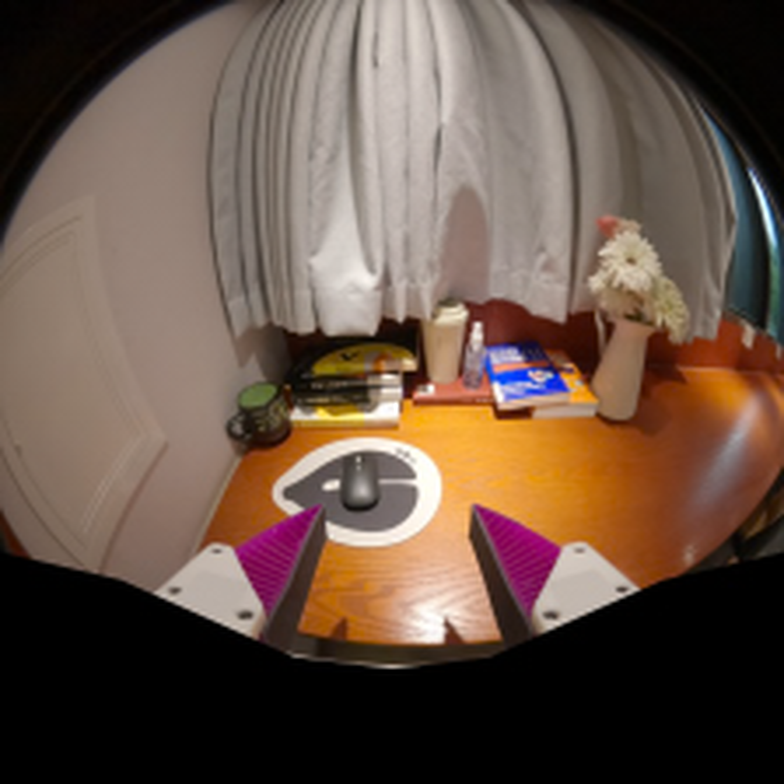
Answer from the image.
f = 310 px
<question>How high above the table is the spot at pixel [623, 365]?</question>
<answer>118 millimetres</answer>
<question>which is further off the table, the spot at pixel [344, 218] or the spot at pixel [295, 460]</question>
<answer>the spot at pixel [344, 218]</answer>
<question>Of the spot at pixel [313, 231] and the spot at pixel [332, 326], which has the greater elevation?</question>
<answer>the spot at pixel [313, 231]</answer>
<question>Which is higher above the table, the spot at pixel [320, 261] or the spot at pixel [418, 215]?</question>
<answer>the spot at pixel [418, 215]</answer>
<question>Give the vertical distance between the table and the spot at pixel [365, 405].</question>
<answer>27 millimetres</answer>
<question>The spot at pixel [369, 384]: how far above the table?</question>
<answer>63 millimetres</answer>
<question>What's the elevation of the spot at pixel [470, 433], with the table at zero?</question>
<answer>0 millimetres</answer>
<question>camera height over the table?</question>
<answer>380 millimetres</answer>
